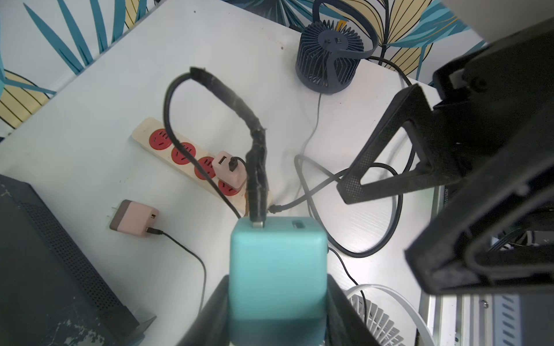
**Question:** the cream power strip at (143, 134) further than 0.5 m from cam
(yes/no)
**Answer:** no

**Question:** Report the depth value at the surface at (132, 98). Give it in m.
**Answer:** Roughly 0.374 m.

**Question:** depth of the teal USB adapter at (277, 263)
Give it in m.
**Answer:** Approximately 0.076 m.

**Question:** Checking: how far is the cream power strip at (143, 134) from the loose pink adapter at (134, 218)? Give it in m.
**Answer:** 0.128 m

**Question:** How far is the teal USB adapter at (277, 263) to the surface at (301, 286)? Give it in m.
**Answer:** 0.013 m

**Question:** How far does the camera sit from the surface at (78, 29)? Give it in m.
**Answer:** 0.383 m.

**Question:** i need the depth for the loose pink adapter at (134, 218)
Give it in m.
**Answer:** Depth: 0.272 m.

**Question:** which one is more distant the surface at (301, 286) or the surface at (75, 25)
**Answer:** The surface at (75, 25) is further.

